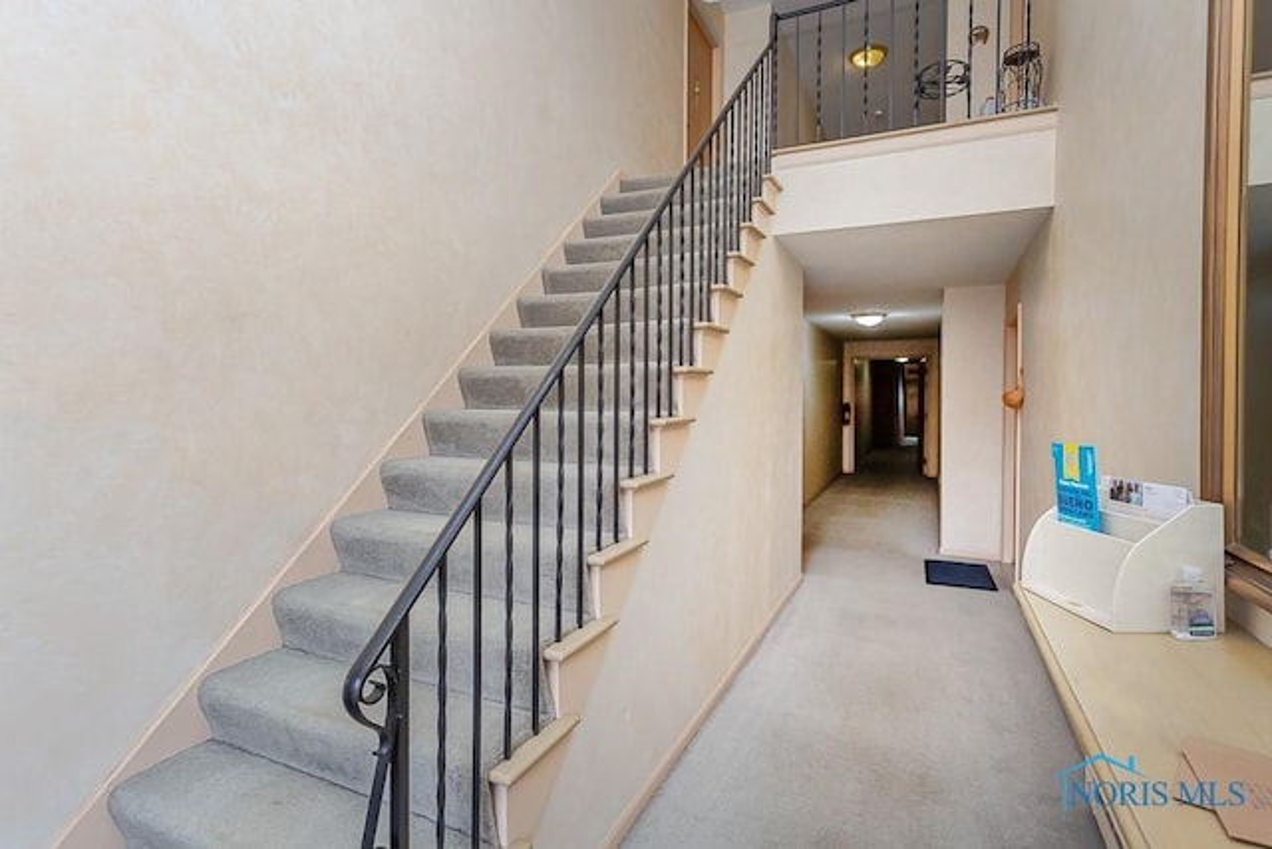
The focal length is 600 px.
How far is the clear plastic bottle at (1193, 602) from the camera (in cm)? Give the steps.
Edges: (1190, 565), (1190, 640)
Actual size ≈ 14.9 cm
Apparent size = 640 - 565 = 75 px
Depth = focal length × actual size / apparent size = 600 × 14.9 / 75 = 119.2 cm
